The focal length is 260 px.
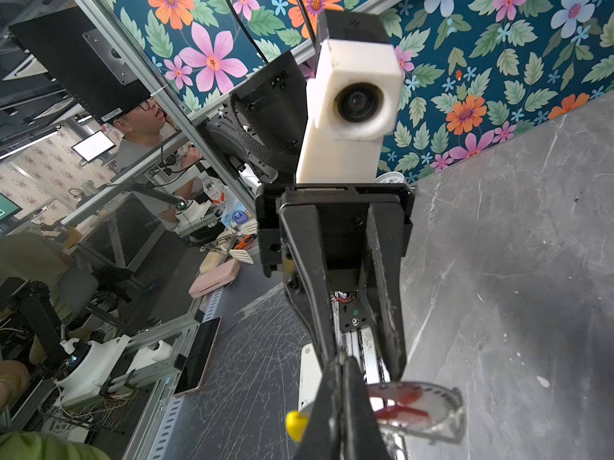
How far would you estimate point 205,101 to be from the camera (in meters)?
0.662

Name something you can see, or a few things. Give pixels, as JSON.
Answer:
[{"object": "red tag", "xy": [403, 414]}]

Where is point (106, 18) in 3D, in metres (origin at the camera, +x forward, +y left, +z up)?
(0.559, 0.393, 0.392)

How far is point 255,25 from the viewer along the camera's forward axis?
562 mm

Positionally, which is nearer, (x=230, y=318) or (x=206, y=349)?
(x=206, y=349)

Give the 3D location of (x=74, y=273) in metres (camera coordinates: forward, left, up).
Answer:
(2.326, 1.811, -0.320)

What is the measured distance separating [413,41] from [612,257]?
0.538 meters

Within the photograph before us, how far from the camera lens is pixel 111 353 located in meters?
0.822

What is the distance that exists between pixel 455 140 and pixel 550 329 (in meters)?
0.516

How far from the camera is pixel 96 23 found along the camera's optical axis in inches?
22.20

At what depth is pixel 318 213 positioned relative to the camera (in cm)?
14.2

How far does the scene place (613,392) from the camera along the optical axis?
248 millimetres

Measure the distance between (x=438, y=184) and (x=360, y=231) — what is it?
0.569m

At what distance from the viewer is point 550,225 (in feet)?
1.303

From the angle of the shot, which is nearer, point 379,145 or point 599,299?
point 379,145

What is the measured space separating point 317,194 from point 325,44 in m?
0.071

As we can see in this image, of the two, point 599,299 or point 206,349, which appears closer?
point 599,299

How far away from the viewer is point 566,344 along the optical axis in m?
0.295
